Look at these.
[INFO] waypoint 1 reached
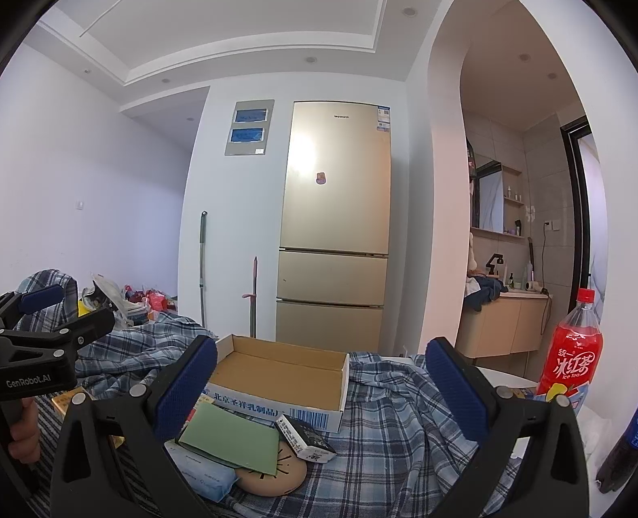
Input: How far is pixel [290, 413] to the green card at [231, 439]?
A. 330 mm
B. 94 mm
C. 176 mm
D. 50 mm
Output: B
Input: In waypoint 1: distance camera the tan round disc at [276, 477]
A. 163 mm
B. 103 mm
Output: A
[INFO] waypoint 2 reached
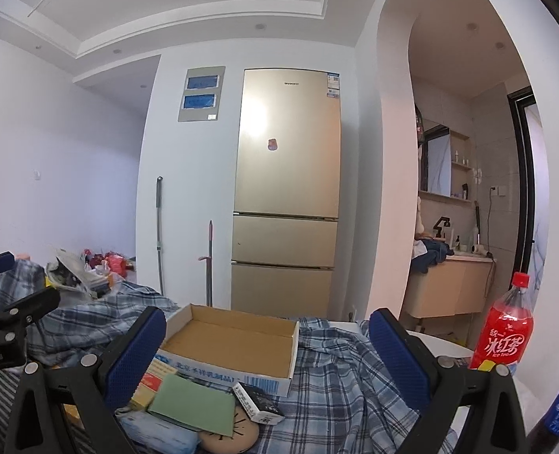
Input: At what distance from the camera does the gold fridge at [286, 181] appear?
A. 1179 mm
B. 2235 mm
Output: A
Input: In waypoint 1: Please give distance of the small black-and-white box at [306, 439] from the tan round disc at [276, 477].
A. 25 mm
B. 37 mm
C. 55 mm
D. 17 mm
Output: C
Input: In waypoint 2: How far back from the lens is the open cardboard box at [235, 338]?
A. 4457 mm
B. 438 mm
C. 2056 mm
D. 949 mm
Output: B
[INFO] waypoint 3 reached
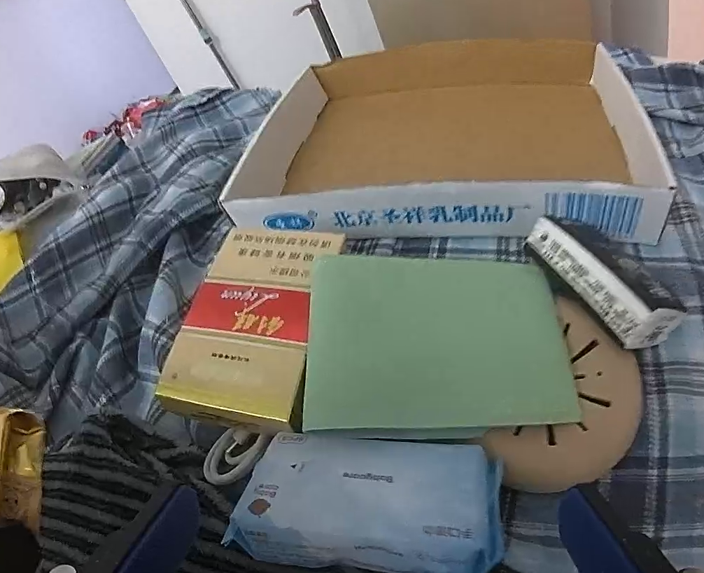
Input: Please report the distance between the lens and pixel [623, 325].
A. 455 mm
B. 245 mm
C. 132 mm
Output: C
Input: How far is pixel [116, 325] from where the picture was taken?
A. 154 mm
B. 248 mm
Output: B
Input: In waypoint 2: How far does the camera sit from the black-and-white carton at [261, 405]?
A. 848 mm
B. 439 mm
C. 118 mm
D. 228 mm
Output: D
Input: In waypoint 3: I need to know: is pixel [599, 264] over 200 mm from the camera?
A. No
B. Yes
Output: A
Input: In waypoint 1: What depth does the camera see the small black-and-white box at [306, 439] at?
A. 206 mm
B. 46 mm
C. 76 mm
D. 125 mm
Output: A
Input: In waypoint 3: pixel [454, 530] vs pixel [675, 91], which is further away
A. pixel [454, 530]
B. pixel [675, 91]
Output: B
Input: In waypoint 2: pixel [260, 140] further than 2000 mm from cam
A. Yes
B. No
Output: B
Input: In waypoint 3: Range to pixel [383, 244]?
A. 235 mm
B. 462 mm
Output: A
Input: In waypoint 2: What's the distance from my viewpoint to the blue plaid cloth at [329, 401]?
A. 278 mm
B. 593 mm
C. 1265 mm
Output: A
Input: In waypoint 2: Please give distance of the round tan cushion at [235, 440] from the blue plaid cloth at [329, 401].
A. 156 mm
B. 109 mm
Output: A
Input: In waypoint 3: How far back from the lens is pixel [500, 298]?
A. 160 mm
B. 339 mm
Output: A
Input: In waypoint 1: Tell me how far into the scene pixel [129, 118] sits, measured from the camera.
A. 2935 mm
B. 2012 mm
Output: B
